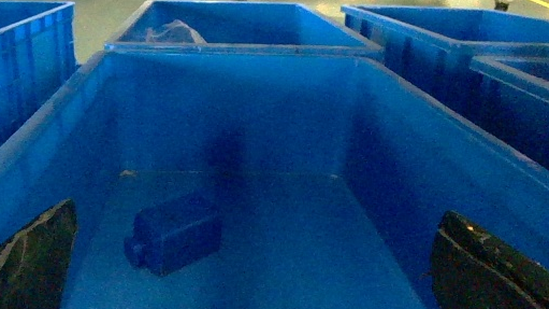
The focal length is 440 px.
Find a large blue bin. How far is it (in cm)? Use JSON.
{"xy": [298, 29], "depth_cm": 93.0}
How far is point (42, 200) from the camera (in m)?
0.288
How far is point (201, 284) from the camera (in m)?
0.383
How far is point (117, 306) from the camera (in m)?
0.357
